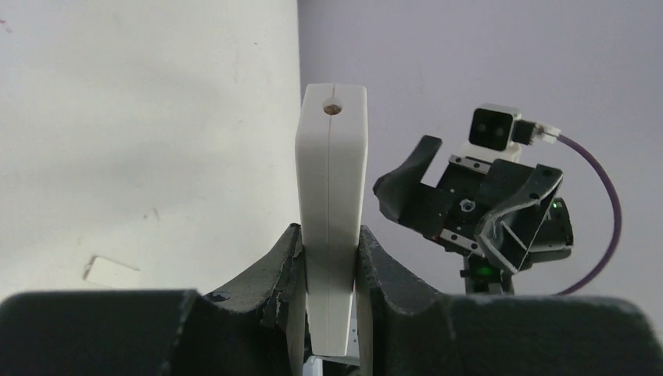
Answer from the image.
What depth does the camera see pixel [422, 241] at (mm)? 876
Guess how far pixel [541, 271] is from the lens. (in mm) 796
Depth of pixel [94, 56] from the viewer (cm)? 31.5
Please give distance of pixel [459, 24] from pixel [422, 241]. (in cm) 53.4
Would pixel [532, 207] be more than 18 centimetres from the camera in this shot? yes
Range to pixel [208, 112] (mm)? 489
